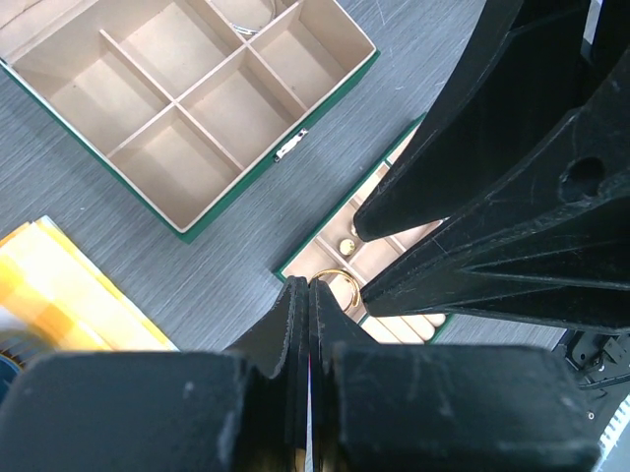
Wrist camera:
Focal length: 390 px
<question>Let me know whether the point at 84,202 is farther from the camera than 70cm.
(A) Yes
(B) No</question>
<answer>(B) No</answer>
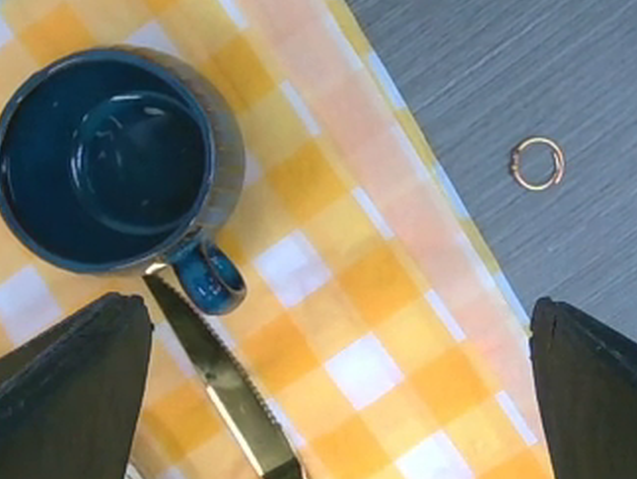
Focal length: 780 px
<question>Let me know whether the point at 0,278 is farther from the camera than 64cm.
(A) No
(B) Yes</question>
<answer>(A) No</answer>
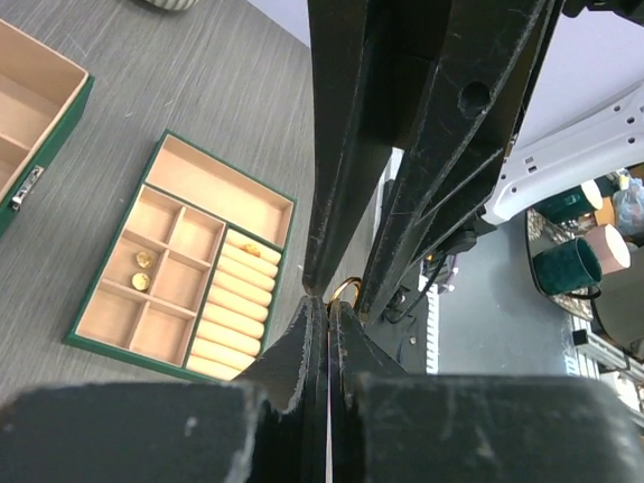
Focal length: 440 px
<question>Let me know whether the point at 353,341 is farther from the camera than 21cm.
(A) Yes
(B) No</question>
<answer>(B) No</answer>
